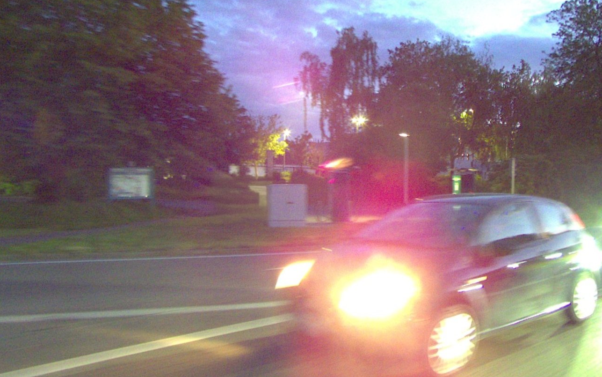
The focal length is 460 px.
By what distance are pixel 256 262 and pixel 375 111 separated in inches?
1259

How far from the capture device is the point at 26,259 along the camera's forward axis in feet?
35.3

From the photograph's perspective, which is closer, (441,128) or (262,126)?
(441,128)

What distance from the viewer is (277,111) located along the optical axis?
244ft

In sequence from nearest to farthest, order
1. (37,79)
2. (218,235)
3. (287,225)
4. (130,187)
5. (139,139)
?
(218,235), (287,225), (37,79), (130,187), (139,139)

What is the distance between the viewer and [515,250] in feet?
13.0

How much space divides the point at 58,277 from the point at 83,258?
2.39 metres

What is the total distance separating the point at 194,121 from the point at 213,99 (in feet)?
17.8

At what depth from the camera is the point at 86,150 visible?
817 inches

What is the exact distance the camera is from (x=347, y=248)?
437cm

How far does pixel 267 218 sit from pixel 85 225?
6.82 metres

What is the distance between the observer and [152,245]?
12.3 m

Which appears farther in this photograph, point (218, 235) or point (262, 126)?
point (262, 126)

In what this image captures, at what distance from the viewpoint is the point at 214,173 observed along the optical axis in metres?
38.3

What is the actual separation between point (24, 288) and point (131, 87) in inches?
657

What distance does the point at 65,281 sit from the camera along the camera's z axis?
8.15 meters

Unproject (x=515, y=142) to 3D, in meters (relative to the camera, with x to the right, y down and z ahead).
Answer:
(26.89, -5.55, 56.46)

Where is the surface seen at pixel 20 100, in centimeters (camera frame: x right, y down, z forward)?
(-1094, -332, 1916)

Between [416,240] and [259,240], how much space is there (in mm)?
9428

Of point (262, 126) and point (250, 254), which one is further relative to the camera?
point (262, 126)

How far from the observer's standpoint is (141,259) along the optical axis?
10.6 m

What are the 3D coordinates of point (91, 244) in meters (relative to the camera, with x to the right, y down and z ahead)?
(-5.36, 1.40, 12.41)

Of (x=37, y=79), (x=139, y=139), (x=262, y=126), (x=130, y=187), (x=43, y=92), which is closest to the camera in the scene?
(x=37, y=79)
